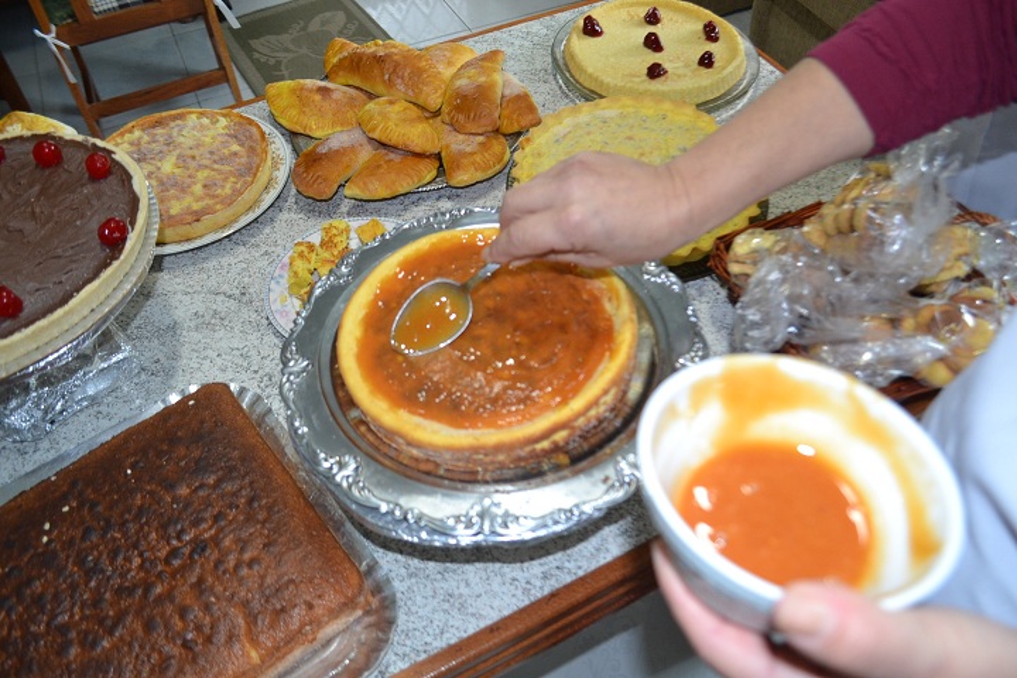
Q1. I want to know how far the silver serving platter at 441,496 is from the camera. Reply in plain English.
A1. Depth: 76.2 cm.

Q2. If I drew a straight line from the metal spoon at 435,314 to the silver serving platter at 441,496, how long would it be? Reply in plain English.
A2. Straight line: 16.1 cm.

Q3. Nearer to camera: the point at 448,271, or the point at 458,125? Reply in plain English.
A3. The closer one is the point at 448,271.

